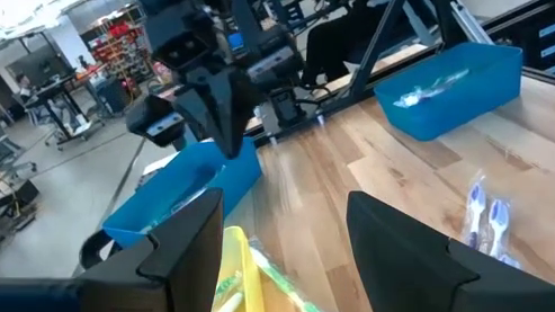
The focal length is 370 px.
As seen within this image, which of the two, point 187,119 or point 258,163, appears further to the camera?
point 258,163

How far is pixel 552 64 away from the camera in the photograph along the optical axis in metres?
0.770

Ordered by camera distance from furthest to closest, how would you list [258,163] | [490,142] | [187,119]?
[258,163], [490,142], [187,119]

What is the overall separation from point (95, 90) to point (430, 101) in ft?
18.514

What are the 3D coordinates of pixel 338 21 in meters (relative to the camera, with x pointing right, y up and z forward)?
(0.332, 0.738, 2.015)

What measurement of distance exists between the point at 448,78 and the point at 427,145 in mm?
138

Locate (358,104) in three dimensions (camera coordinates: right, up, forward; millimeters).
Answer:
(166, 107, 762)

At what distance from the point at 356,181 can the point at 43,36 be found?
220.21 inches

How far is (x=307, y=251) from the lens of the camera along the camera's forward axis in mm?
459

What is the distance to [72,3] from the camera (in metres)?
4.620

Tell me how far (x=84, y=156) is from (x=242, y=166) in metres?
4.884

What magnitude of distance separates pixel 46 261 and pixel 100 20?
11.836 feet

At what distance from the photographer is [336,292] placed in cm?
39.1

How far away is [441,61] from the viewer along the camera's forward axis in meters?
0.629

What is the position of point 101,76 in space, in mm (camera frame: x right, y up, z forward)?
(-2601, 1184, 5205)

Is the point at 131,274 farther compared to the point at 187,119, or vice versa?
the point at 187,119

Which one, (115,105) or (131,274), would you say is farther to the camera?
(115,105)

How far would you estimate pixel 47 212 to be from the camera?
3.559m

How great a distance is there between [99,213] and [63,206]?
2.559 ft

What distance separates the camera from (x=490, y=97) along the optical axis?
0.544 m

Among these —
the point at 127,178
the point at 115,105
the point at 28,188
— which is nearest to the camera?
the point at 127,178

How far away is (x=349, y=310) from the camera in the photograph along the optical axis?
1.201 feet

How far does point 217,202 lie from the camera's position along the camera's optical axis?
96 mm
